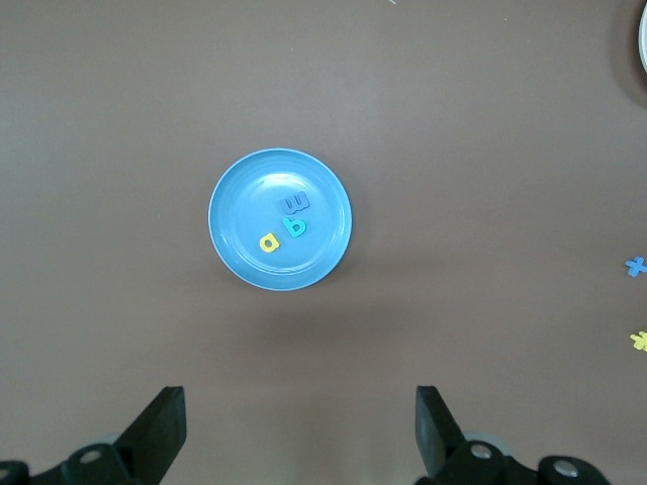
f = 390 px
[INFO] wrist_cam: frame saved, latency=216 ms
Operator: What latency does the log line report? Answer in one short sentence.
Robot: The reported latency is 216 ms.
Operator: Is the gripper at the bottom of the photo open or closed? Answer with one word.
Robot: Open
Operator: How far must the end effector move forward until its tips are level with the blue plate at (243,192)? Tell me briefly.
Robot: That'd be 39.5 cm.
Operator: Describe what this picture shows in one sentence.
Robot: A round blue plate holding a few small colourful letter-like pieces sits on a plain brownish-grey surface, with two black gripper fingers at the bottom and a couple of small pieces at the right edge.
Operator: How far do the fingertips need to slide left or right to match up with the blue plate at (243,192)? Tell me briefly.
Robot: Roughly 10.7 cm to the left for the blue plate at (243,192).
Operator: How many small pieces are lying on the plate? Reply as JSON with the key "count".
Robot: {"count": 3}
